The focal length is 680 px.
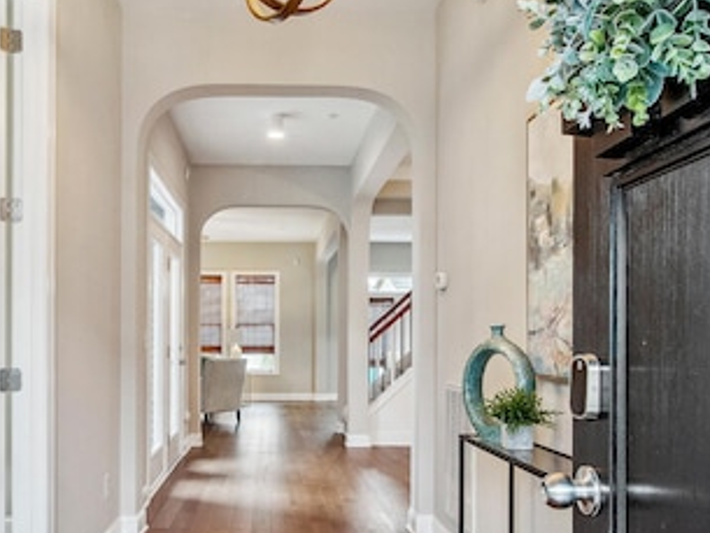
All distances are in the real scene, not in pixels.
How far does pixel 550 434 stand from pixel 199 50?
2818 millimetres

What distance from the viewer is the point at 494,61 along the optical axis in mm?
2959

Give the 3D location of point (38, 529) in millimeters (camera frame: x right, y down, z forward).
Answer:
(-1161, 961, 2303)

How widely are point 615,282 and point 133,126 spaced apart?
3.31 m

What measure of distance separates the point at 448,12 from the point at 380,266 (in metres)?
8.62

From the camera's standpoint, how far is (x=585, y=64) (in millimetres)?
776

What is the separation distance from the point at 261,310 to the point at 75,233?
9107 millimetres

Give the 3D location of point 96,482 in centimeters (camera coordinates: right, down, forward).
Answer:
(-124, 103, 306)

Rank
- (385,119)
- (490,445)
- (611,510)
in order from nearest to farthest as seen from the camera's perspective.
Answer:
(611,510), (490,445), (385,119)

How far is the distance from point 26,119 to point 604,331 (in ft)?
7.34

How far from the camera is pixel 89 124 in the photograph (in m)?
3.11

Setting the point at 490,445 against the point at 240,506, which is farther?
the point at 240,506

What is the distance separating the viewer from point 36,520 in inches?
90.8

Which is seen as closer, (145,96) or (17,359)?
(17,359)

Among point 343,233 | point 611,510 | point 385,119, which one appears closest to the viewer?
point 611,510

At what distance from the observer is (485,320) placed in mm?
2985

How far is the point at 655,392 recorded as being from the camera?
0.89 m

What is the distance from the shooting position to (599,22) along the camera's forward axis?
29.0 inches

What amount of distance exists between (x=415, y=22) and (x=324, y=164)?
345 centimetres

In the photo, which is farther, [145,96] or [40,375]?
[145,96]

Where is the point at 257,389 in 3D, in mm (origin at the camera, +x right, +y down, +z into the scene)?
(-1754, 2188, 11723)

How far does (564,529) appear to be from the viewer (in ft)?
7.12

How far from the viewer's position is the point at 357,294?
7.26 m
